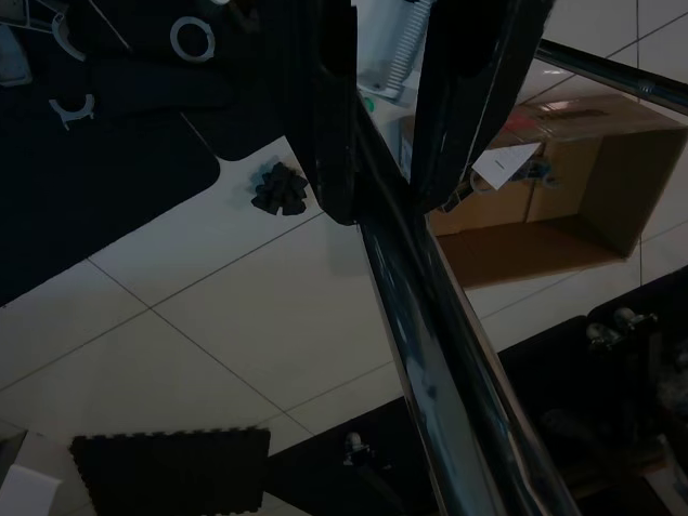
Measured from the camera, the point at (59, 348) sits behind the point at (415, 322) by 75.7 centimetres.
The estimated depth of the point at (659, 254) from the camera is 104.5 centimetres.
Relative to the camera, the point at (504, 197) sits at a depth of 82.2 centimetres.
As the crow flies, the point at (33, 381) to the point at (504, 197) is 102.0 centimetres.
The estimated distance from the point at (645, 314) to the point at (659, 254) is 15.3 centimetres.
Looking through the camera, the point at (33, 381) is about 88.0 centimetres away.
Behind the point at (57, 139), at a greater camera distance, sits the point at (645, 314), by 46.7 centimetres.
